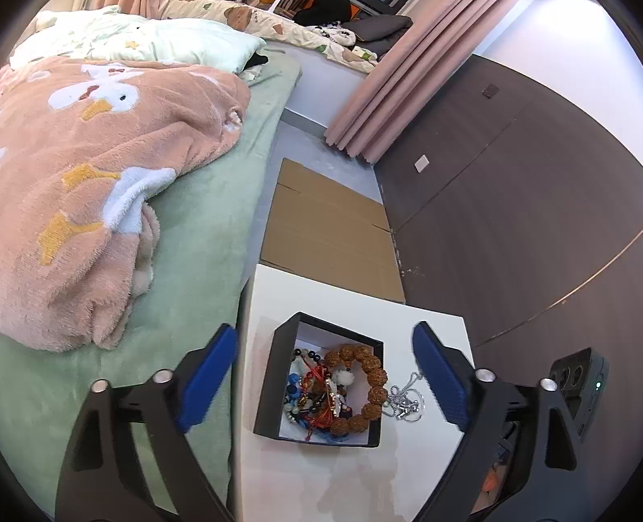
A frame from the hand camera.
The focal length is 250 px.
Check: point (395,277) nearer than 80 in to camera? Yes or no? yes
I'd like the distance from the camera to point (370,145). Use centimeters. 158.3 cm
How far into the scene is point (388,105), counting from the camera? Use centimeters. 127.4 cm
